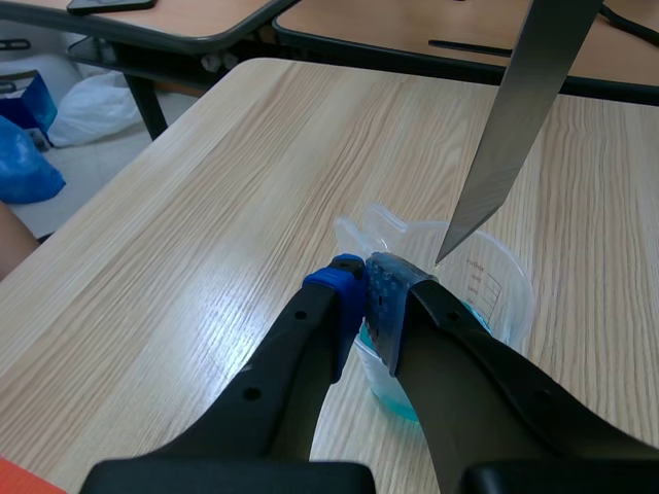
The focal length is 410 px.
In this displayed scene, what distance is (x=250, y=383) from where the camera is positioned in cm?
6.1

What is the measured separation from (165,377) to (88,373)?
57 mm

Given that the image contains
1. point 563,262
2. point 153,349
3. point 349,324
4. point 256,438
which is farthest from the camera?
point 563,262

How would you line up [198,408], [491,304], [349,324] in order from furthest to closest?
[198,408] > [491,304] > [349,324]

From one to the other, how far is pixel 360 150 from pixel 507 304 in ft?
0.845

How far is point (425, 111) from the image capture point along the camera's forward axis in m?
0.470

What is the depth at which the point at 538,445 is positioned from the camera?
0.051 m

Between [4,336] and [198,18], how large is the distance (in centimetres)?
75.5

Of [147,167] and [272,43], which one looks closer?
[147,167]

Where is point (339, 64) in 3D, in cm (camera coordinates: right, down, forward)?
(1.1, -30.9, 65.3)

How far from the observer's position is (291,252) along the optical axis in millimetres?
340

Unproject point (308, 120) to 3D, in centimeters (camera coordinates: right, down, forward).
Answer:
(-2.8, -15.6, 47.0)

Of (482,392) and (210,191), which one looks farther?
(210,191)

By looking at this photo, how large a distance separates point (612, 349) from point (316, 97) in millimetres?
408

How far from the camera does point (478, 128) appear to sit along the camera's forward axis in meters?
0.447

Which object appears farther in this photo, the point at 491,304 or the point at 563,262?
the point at 563,262

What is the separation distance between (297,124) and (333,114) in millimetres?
44

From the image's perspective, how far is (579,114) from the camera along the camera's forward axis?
45.6 centimetres

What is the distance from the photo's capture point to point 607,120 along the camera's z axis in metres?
0.444

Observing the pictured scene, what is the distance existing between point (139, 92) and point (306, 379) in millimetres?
1478

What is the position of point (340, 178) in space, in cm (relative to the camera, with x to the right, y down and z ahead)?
(0.7, -7.5, 39.9)

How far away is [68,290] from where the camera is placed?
326 mm

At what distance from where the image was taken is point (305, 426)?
0.071 metres
